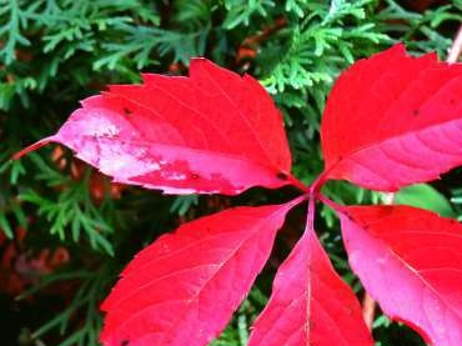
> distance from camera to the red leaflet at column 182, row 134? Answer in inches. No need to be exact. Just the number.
13
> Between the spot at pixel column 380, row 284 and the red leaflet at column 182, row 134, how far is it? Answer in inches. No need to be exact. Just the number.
3
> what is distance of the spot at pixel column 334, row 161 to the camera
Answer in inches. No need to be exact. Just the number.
13
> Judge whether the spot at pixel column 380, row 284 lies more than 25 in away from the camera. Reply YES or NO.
NO
